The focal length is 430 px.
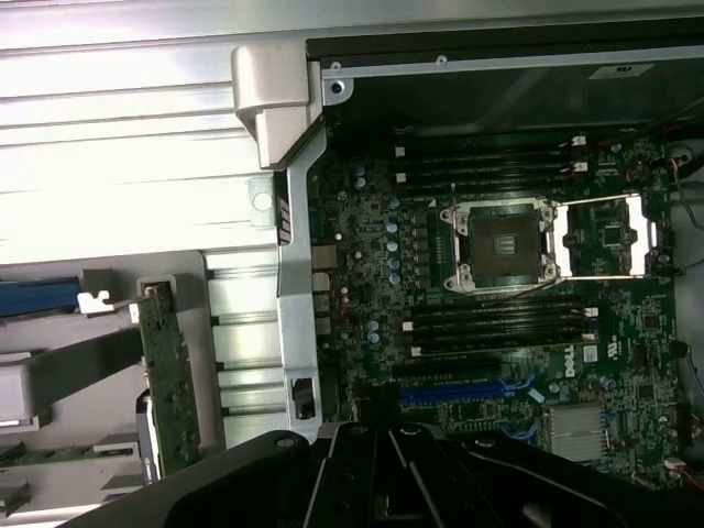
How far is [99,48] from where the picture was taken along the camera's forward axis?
0.362 meters

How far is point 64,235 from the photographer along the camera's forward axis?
367 millimetres

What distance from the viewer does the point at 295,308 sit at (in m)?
0.202

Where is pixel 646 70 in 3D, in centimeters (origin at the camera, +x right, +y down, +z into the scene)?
(16.9, -11.4, 24.5)

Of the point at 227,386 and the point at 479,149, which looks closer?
the point at 479,149

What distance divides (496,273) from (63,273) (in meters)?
0.362

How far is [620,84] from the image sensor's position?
0.262 meters

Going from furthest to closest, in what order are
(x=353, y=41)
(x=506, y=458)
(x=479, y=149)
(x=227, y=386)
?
(x=227, y=386) → (x=479, y=149) → (x=353, y=41) → (x=506, y=458)

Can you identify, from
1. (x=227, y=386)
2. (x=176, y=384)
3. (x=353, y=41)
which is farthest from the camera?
(x=227, y=386)

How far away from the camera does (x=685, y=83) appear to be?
266mm

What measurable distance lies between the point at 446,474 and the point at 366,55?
18.2 centimetres

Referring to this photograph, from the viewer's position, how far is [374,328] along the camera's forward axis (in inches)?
13.60

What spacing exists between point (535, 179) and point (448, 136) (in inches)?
3.12

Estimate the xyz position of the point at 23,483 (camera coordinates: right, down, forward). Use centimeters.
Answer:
(-27.8, 18.2, 36.4)

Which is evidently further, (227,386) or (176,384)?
(227,386)

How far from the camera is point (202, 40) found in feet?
1.184

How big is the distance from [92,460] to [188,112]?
294 millimetres

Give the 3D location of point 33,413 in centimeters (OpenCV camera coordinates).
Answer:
(-16.8, 7.6, 22.7)

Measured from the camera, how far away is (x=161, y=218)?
14.44 inches

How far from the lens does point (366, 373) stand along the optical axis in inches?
13.94

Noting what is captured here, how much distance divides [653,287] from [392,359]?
0.745 ft

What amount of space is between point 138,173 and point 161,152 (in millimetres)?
27

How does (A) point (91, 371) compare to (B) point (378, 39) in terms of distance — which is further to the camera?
(A) point (91, 371)
